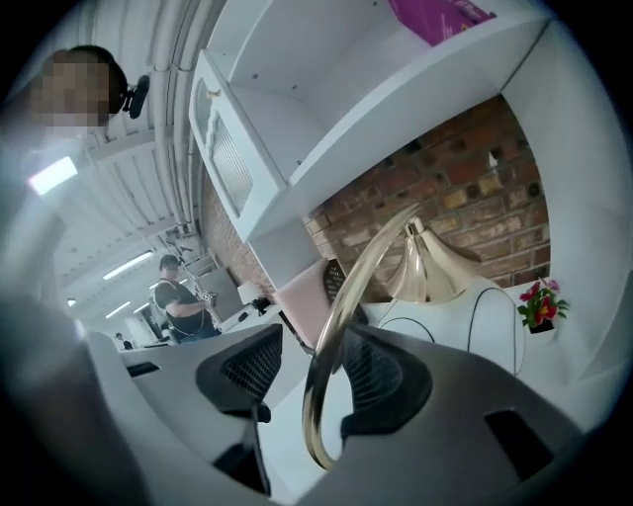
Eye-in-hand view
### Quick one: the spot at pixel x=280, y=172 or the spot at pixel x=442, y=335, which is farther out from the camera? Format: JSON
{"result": "spot at pixel x=442, y=335"}

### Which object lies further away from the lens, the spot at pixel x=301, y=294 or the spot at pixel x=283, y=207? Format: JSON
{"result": "spot at pixel x=301, y=294"}

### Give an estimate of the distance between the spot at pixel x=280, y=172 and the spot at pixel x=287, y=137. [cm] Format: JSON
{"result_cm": 10.8}

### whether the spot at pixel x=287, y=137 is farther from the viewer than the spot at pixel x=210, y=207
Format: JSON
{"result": false}

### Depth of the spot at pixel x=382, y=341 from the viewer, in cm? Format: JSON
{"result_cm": 6.3}

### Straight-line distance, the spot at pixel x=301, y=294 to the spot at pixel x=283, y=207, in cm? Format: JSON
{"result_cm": 26.3}

